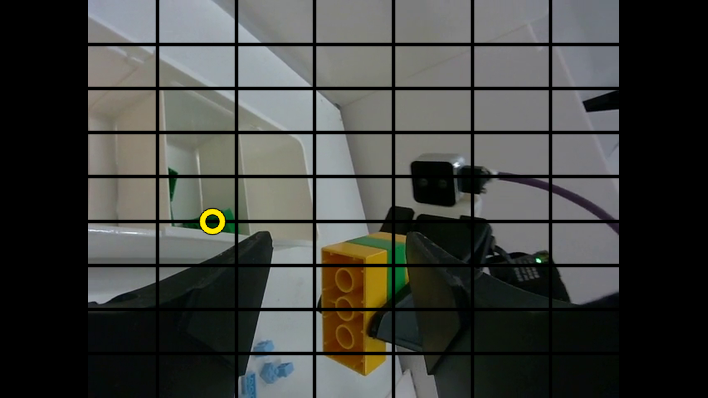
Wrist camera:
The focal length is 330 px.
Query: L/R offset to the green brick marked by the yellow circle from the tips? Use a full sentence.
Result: The left/right displacement of the green brick marked by the yellow circle relative to the tool tip is 12.3 cm left.
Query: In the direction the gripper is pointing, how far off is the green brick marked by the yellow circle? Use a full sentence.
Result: To be level with the green brick marked by the yellow circle, the gripper must still advance 9.0 cm.
